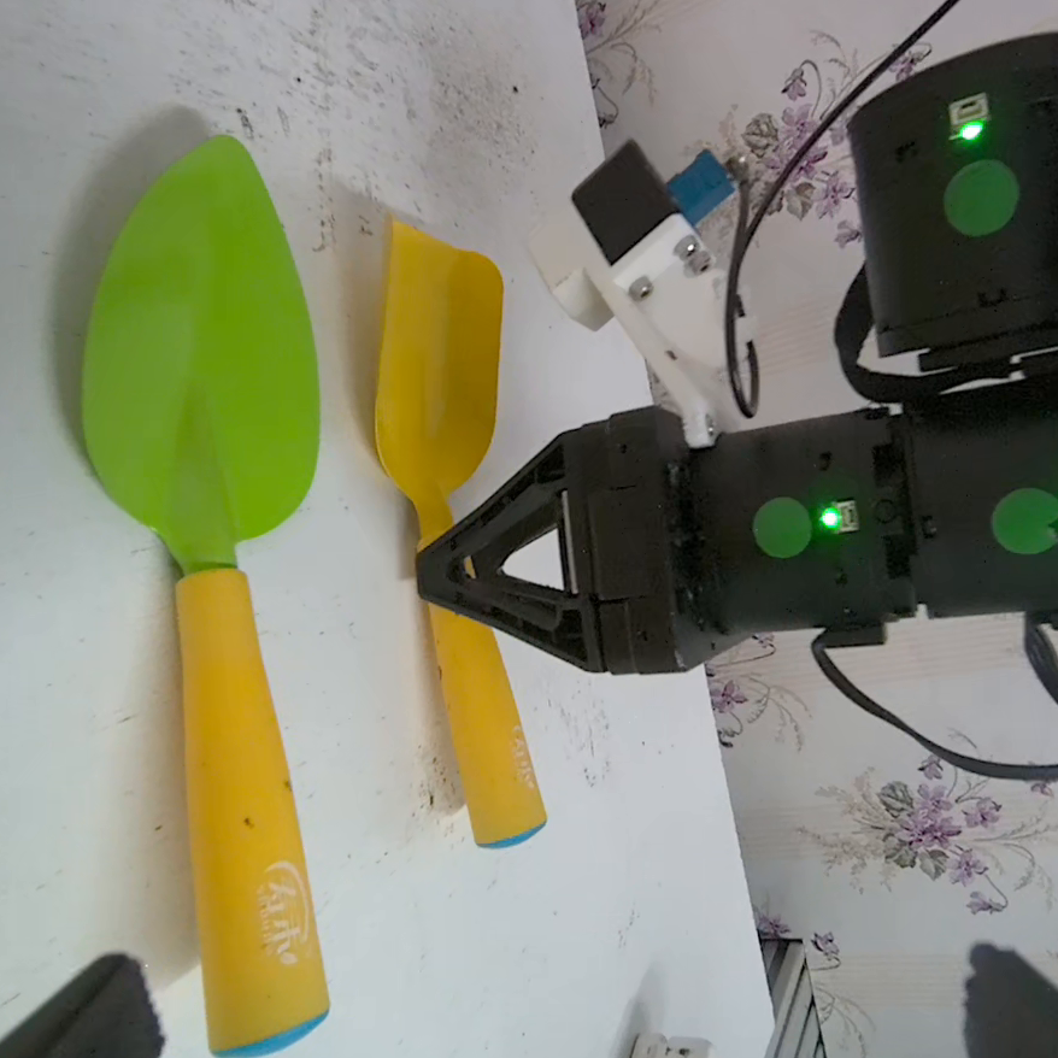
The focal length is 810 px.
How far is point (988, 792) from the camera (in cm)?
56.3
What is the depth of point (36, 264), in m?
0.190
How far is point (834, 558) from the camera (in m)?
0.215
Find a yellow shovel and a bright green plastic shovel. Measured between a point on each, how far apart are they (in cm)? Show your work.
Yellow shovel: pixel (446, 291), depth ≈ 29.9 cm
Bright green plastic shovel: pixel (197, 366), depth ≈ 21.4 cm
Difference across the image ≈ 6.8 cm
Depth difference = 29.9 - 21.4 = 8.5 cm
Straight-line distance = √(difference across the image² + depth difference²) = √(6.8² + 8.5²) = 10.9 cm
